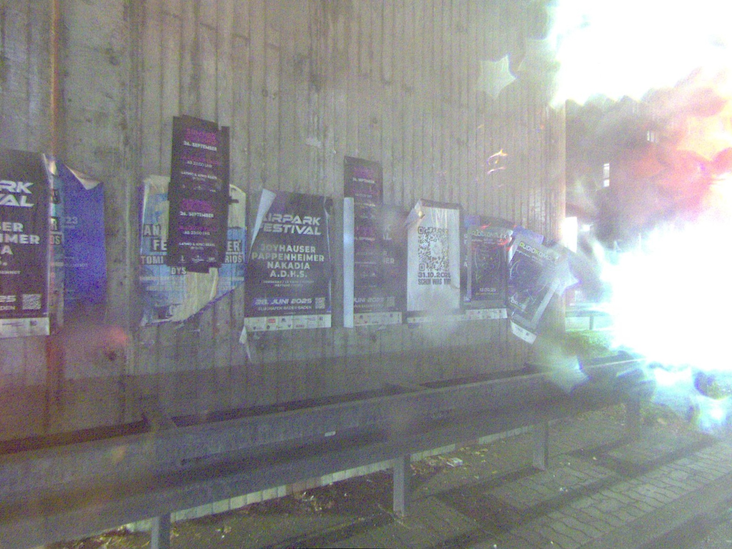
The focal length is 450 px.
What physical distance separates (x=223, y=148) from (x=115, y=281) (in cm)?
92

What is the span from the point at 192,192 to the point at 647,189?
5369 centimetres

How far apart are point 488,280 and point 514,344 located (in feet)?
2.06

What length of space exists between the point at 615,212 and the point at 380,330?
156 ft

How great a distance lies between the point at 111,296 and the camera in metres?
2.28

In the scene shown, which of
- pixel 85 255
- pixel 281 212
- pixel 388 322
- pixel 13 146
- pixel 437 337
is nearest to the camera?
pixel 13 146

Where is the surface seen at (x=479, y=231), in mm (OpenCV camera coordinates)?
(946, -345, 3831)

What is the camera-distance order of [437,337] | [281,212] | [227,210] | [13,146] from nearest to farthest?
[13,146]
[227,210]
[281,212]
[437,337]

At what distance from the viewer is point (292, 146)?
112 inches

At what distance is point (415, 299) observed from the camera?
135 inches

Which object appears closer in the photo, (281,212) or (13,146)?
(13,146)

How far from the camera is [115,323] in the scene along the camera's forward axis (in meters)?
2.29

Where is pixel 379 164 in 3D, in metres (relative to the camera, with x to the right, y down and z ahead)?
(0.10, -0.76, 3.26)

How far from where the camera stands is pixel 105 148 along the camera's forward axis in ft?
7.40

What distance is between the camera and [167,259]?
2.39 m

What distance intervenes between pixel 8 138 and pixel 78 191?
35cm

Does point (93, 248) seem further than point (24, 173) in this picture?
Yes

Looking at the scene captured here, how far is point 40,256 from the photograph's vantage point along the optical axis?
210cm

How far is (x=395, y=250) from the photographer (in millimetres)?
3308

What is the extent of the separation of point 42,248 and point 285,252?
1281 mm

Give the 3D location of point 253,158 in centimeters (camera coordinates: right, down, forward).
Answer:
(-68, -67, 269)

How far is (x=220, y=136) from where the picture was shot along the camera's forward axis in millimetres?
2558

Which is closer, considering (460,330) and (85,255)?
(85,255)
